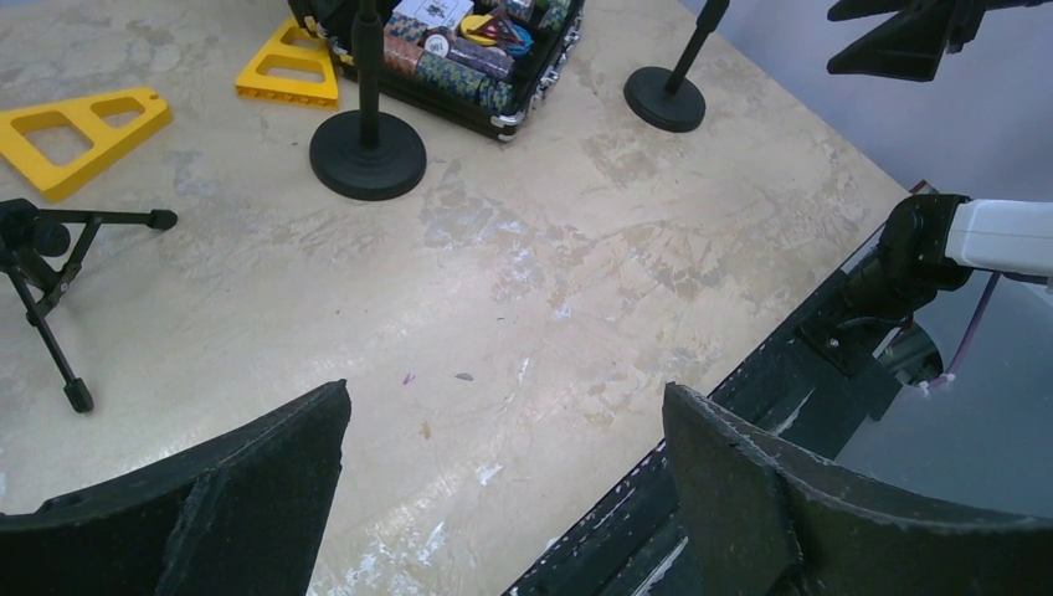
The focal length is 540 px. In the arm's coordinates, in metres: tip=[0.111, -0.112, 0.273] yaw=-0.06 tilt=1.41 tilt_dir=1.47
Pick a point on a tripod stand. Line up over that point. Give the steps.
Tripod stand: pixel (34, 235)
Where the gripper would land: (433, 537)
Error right in the image ~ -0.261 m
Error up in the image ~ 0.149 m
Image right, in the arm's axes = (cos(yaw), sin(yaw)) = (cos(-0.06), sin(-0.06)) = (0.998, -0.060)
Image up, in the arm's axes = (-sin(yaw), cos(yaw)) = (0.060, 0.998)
Move = error right * image right + error up * image up = -0.261 * (0.998, -0.060) + 0.149 * (0.060, 0.998) = (-0.252, 0.164) m
New position = tip + move = (0.111, -0.112) + (-0.252, 0.164) = (-0.141, 0.052) m
Distance to move = sqrt((-0.252)**2 + 0.164**2) = 0.301 m
Lined up before the move (within 0.02 m)? 0.301 >= 0.02, so no
